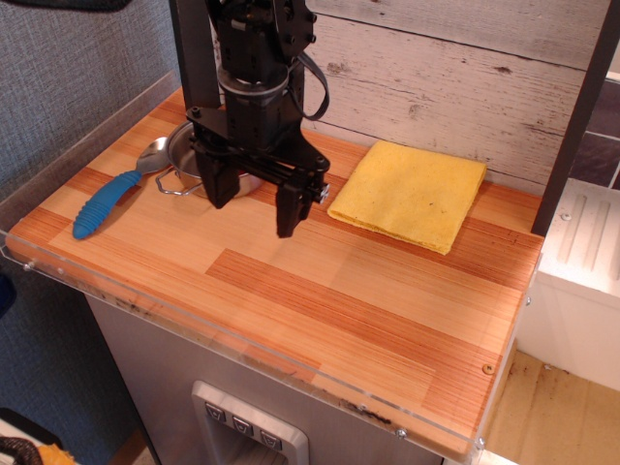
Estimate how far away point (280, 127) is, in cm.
35.4
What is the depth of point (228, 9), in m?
0.306
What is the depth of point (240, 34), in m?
0.300
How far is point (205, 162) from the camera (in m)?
0.380
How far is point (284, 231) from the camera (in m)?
0.384
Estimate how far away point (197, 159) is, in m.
0.383
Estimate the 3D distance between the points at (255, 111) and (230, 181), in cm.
8.9
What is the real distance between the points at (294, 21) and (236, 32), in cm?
3.0
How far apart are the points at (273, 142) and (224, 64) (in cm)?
5.7
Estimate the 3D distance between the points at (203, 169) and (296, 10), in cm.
12.9
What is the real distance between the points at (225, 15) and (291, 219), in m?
0.128
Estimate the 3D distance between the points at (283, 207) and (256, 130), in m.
0.053
